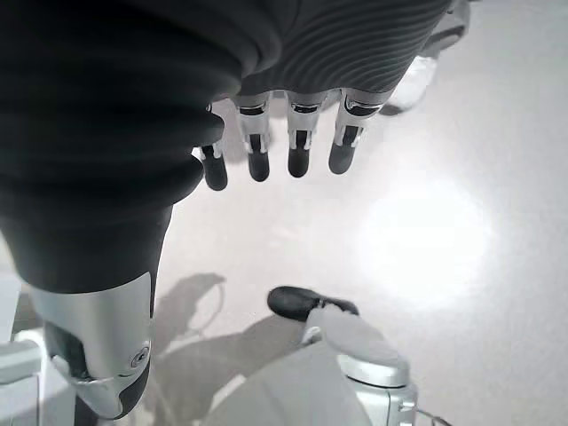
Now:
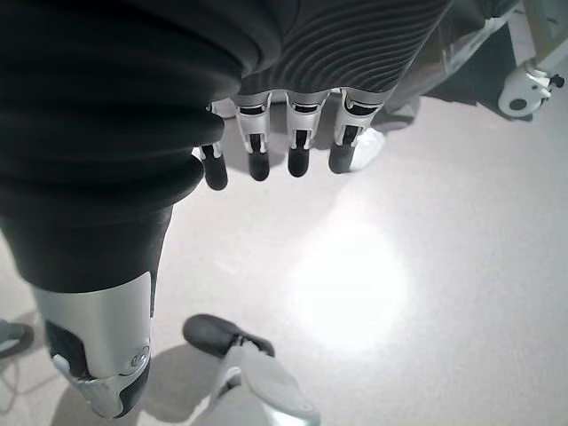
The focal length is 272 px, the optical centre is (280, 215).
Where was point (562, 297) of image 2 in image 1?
out of view
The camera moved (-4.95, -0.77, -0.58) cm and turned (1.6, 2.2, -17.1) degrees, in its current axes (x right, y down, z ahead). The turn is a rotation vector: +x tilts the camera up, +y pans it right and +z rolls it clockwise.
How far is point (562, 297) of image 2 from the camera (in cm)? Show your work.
Match in image 1: out of view, so can't triangulate
Estimated depth ≈ 58.3 cm
